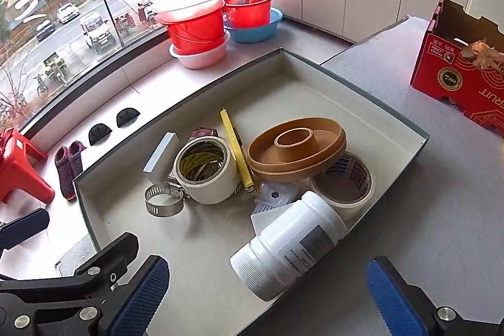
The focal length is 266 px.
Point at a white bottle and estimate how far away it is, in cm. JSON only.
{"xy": [290, 248], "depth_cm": 14.8}
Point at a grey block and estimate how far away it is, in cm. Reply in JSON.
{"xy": [161, 158], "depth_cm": 22.8}
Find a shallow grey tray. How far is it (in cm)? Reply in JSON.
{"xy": [393, 131], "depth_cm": 24.3}
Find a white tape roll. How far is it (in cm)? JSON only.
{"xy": [204, 166], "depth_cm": 21.6}
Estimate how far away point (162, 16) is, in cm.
95.4
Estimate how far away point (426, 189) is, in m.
0.223
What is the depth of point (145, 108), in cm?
111.7
